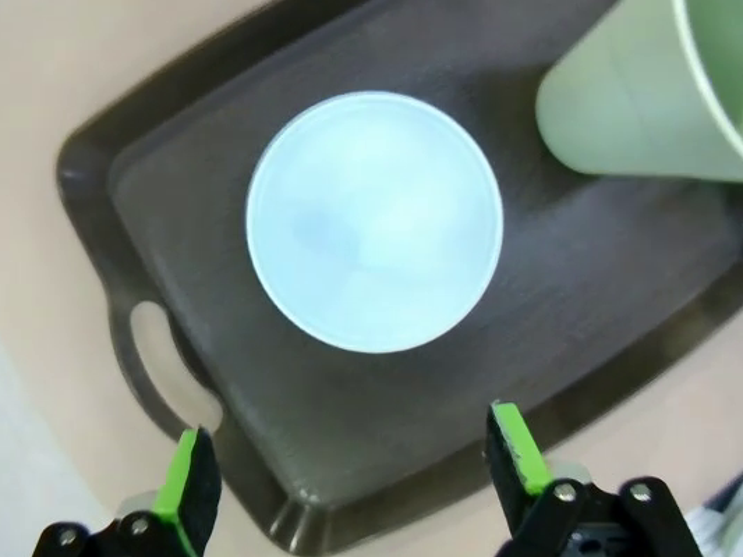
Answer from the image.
Prompt: The pale blue bowl and the dark tray: which of them is farther from the lens?
Response: the dark tray

Prompt: need width of the pale blue bowl
Roughly is fine.
Response: roughly 12 cm

